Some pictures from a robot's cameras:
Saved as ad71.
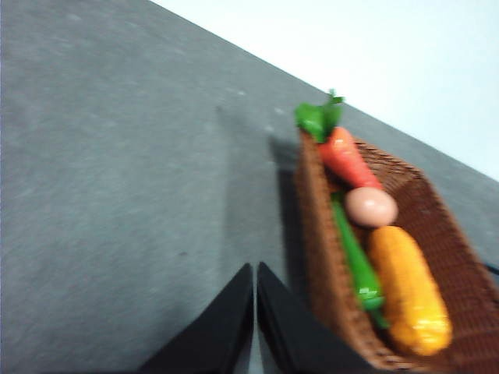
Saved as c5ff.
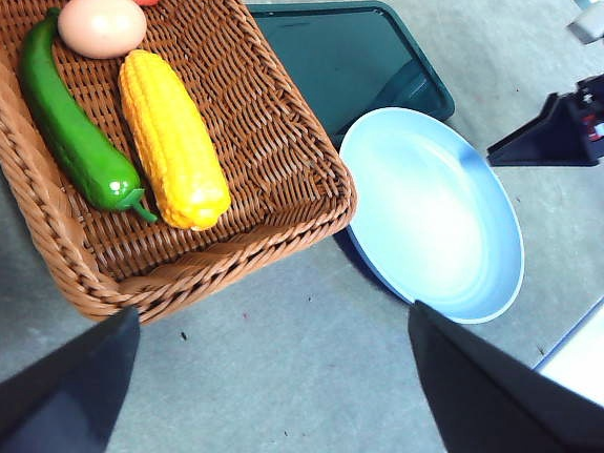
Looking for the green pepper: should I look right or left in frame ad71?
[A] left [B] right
B
